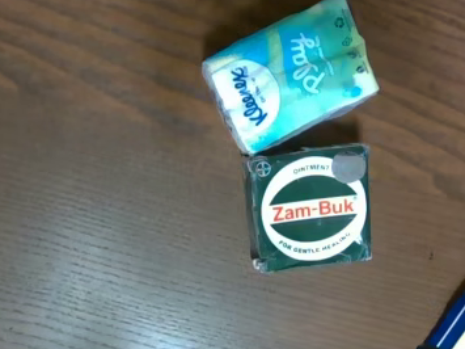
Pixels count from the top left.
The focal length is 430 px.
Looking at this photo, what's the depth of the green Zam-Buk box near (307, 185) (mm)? Roughly 222 millimetres
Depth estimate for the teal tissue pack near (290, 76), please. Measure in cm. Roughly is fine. Roughly 20 centimetres
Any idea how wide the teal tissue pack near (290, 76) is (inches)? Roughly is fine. Roughly 2 inches
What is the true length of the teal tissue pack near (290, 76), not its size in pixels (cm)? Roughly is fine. Roughly 8 centimetres
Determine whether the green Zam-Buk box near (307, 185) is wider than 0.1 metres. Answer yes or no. No
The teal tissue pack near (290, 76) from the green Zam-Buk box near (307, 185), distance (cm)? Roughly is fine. Roughly 6 centimetres
